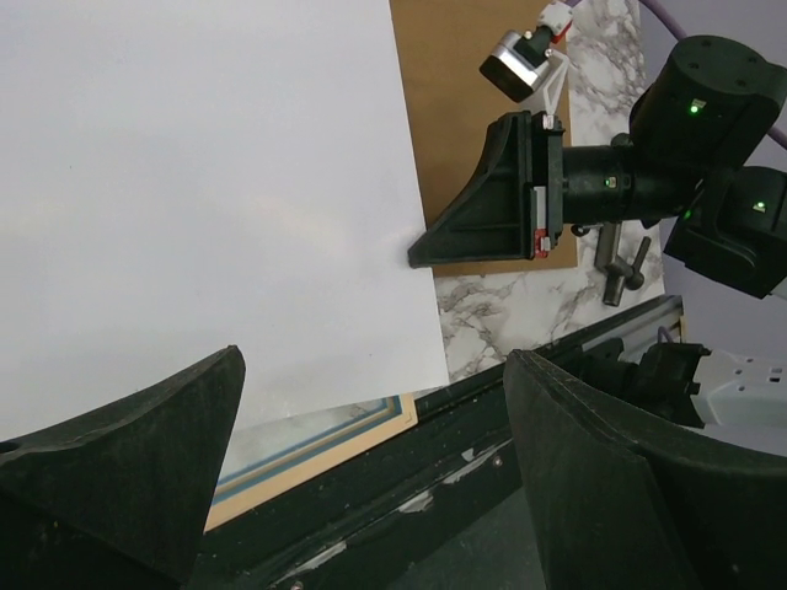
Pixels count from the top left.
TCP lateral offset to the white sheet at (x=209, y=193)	left by 11.5 centimetres
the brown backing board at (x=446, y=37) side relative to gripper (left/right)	right
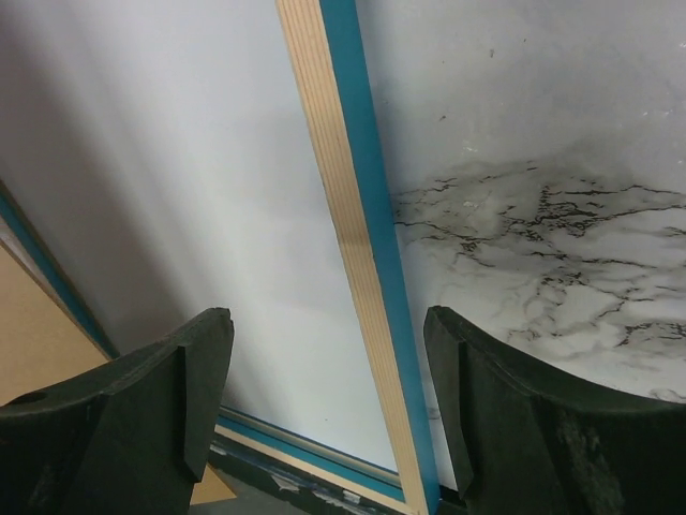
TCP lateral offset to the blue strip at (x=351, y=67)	right by 0.8 centimetres
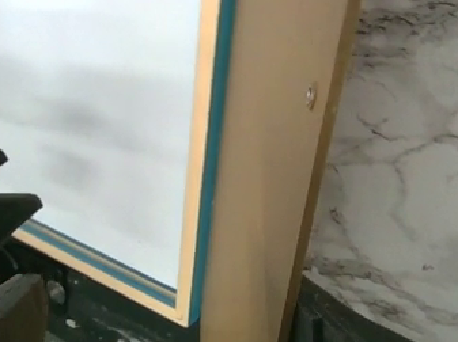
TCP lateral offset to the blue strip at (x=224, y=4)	right by 3.8 centimetres
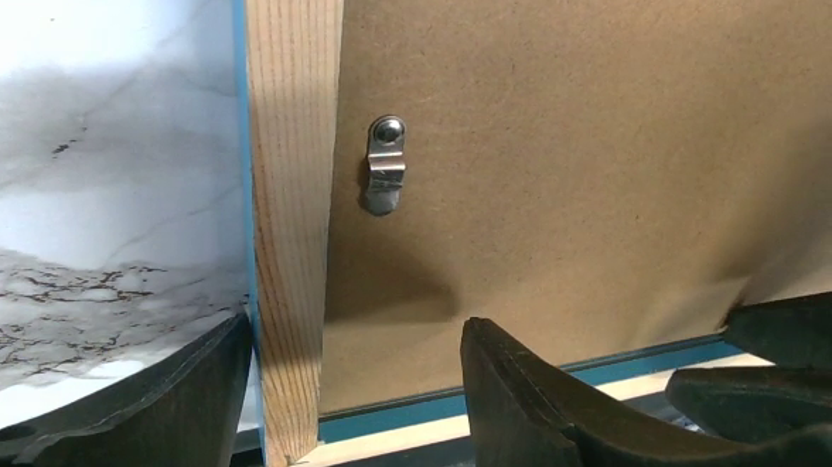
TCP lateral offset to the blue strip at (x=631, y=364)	right by 9.9 centimetres
